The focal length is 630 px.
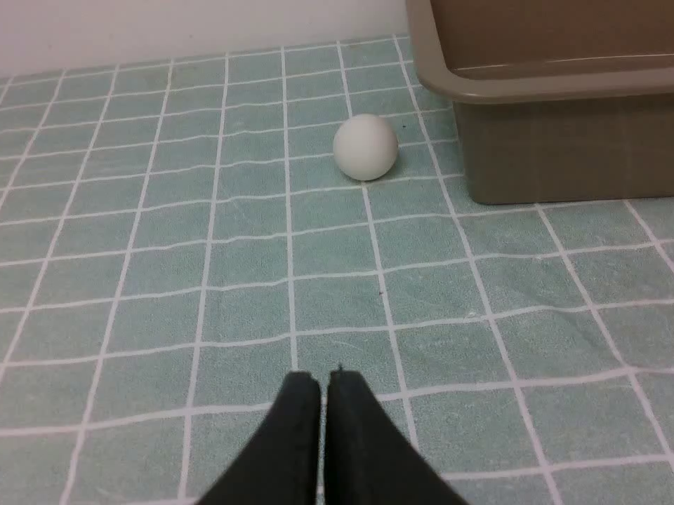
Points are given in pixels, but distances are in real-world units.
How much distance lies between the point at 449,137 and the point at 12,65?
0.394 m

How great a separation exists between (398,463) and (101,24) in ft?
1.791

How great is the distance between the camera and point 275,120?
46.6 centimetres

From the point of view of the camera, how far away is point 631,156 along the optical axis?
13.24 inches

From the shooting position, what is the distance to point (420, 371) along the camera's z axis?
0.944 feet

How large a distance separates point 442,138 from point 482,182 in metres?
0.083

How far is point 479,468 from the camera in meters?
0.252

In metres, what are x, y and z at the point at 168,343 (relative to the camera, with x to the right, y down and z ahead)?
(-0.084, 0.045, 0.311)

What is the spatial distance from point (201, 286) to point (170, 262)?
3.0 centimetres

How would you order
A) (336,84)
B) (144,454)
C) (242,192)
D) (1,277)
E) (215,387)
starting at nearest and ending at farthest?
1. (144,454)
2. (215,387)
3. (1,277)
4. (242,192)
5. (336,84)

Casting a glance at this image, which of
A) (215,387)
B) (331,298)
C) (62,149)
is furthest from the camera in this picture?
(62,149)

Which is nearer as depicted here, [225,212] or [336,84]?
[225,212]

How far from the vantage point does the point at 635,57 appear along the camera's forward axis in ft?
1.599

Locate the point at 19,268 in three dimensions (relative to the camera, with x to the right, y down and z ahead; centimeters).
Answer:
(-18.4, 1.0, 36.1)

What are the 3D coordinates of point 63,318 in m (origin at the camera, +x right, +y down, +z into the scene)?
(-0.144, 0.035, 0.328)

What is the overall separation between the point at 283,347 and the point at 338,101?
0.791 ft

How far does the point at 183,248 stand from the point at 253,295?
0.200 ft

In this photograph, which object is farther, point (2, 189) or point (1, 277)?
point (2, 189)

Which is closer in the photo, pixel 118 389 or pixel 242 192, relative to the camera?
pixel 118 389

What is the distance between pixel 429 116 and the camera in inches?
17.86

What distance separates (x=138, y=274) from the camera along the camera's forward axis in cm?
35.1

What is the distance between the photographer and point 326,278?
1.110 ft

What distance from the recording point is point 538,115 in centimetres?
31.1
